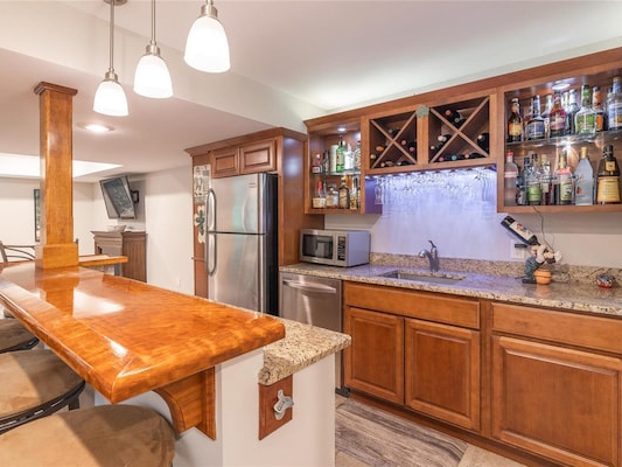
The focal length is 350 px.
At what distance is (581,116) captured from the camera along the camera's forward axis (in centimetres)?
202

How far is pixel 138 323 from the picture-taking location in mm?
751

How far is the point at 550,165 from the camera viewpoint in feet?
7.30

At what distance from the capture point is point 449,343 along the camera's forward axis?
2.06m

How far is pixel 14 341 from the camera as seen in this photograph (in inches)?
60.0

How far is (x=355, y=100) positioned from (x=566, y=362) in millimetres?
2555

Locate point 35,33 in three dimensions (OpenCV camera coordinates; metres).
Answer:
(-1.32, -0.96, 1.68)

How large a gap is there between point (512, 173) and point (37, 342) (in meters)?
2.77

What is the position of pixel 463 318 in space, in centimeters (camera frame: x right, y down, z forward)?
(87, 48, 201)

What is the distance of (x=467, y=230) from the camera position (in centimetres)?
264

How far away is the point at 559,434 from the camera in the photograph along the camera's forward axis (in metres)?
1.76

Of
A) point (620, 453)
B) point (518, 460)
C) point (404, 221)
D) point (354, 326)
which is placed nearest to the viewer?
point (620, 453)

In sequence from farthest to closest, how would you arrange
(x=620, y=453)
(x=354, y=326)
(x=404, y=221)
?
(x=404, y=221), (x=354, y=326), (x=620, y=453)

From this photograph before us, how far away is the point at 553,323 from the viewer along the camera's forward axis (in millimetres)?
1745

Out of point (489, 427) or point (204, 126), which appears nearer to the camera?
point (489, 427)

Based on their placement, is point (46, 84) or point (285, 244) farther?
point (285, 244)

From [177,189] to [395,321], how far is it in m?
3.93

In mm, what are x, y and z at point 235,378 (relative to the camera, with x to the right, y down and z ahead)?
(-164, 313, 759)

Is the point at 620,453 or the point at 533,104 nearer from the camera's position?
the point at 620,453

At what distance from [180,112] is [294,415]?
2.25m

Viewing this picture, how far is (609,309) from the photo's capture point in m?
1.60

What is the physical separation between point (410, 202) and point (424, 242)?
345mm

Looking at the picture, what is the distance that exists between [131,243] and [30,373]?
484cm
